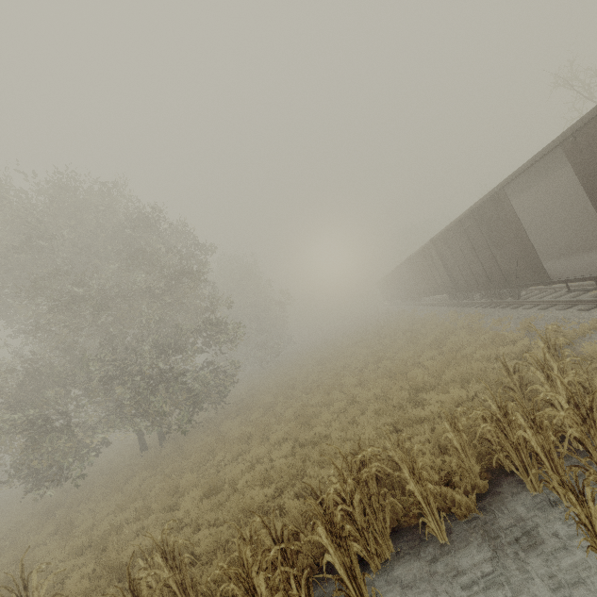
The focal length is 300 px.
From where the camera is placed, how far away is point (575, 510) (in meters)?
3.46

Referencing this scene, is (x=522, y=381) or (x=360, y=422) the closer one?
(x=522, y=381)

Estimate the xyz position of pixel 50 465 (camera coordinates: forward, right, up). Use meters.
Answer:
(13.58, -11.15, -7.53)

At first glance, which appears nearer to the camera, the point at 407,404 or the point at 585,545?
the point at 585,545

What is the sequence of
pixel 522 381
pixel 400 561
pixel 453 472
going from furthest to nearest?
pixel 522 381 → pixel 453 472 → pixel 400 561

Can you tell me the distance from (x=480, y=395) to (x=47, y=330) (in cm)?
1842

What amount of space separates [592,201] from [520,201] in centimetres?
877

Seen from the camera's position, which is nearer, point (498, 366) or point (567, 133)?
point (567, 133)

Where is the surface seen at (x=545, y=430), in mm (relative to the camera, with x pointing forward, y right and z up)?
(4170, 3428, -1836)

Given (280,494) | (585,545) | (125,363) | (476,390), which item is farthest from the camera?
(125,363)

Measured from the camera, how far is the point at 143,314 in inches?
628

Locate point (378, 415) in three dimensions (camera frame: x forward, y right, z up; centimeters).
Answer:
(898, 240, -350)

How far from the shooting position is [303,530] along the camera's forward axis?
6.01m

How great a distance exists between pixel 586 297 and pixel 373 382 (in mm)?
7932

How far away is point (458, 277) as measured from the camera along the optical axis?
17.0 metres

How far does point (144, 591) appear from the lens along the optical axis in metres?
4.05

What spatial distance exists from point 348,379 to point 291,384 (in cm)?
615

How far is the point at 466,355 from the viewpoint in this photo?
1163cm

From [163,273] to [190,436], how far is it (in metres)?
9.59

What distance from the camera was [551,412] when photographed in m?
4.22

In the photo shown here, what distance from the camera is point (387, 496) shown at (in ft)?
17.6

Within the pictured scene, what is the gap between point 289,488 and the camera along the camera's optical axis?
284 inches

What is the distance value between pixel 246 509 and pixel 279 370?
25.5m
